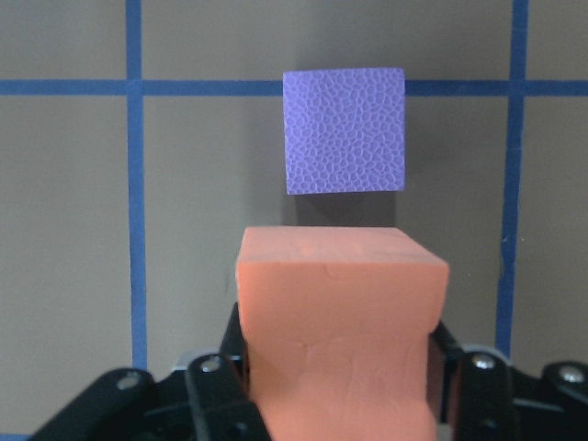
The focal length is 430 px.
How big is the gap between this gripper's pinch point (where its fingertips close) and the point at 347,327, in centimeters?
3.0

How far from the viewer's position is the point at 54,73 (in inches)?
10.78

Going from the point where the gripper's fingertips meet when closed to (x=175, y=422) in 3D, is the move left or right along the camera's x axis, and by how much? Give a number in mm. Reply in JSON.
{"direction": "left", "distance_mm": 38}

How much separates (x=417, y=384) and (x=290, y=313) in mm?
46

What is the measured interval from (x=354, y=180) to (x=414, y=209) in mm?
80

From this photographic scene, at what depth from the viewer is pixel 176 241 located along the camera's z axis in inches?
11.09

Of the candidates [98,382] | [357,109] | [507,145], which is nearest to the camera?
[98,382]

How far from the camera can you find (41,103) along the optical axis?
0.907 feet

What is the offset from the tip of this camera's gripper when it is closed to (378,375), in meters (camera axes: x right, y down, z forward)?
(0.012, 0.009, -0.027)

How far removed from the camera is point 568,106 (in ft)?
0.878

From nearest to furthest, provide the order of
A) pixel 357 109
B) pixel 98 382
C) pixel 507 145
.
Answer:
pixel 98 382
pixel 357 109
pixel 507 145

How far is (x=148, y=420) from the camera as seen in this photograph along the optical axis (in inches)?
3.89

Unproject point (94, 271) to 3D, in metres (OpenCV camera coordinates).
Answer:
(-0.137, 0.035, 0.285)

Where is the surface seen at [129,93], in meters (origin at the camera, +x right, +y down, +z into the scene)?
(-0.110, -0.080, 0.274)

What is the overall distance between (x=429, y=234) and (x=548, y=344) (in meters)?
0.107

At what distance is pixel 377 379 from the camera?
0.435ft

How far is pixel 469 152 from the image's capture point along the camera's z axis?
272mm

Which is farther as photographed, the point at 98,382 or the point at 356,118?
the point at 356,118

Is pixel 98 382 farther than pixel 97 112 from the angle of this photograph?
No

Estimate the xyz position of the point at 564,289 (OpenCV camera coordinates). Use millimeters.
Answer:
(170, 46, 277)

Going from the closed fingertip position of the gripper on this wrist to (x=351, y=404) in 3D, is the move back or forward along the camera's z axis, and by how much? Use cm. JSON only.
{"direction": "back", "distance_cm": 2.5}

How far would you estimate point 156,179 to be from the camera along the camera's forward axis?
279 mm

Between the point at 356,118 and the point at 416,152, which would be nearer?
the point at 356,118

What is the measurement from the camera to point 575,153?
0.270 metres

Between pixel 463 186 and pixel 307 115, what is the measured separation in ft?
0.405

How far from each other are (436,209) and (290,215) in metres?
0.094

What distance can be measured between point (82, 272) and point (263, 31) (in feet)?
0.643
